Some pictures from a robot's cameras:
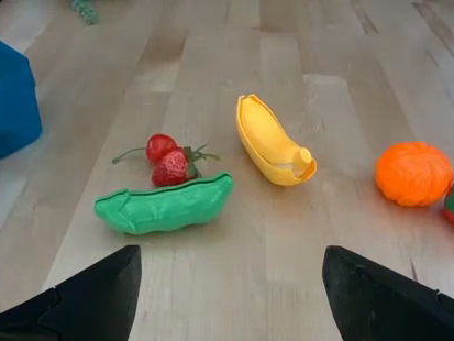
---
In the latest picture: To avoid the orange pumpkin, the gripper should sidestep left.
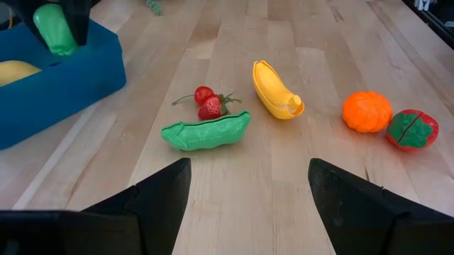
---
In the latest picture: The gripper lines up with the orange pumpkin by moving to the right.
